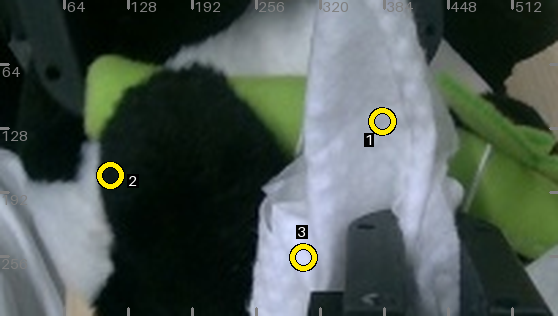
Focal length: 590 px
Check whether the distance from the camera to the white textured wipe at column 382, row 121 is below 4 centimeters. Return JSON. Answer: {"estimate": false}
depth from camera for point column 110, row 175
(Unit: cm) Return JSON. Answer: {"estimate_cm": 12.3}
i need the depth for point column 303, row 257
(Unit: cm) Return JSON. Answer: {"estimate_cm": 8.7}
